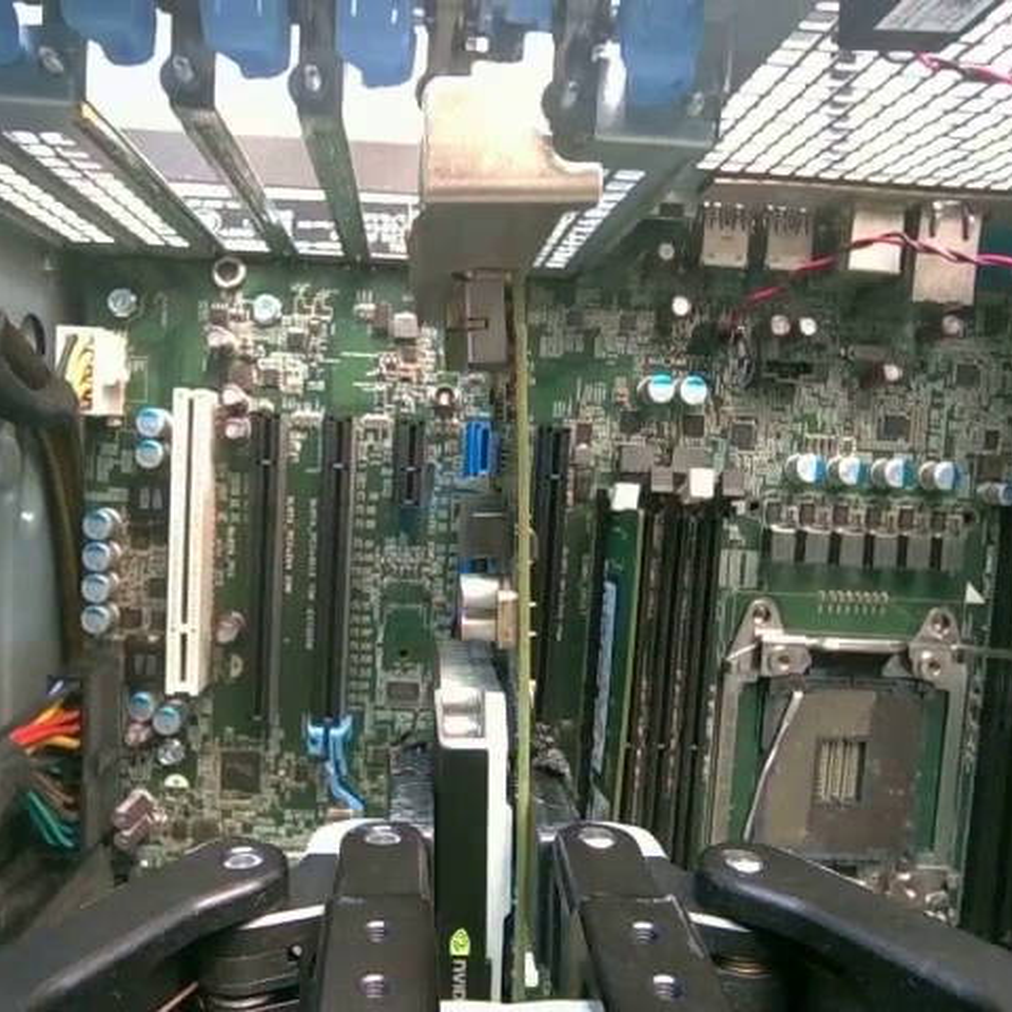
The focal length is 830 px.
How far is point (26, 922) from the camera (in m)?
0.186
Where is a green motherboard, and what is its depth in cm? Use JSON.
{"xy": [370, 357], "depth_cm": 24.2}
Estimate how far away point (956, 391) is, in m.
0.247
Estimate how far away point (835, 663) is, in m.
0.249
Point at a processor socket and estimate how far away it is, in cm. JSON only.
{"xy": [846, 747], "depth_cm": 25.3}
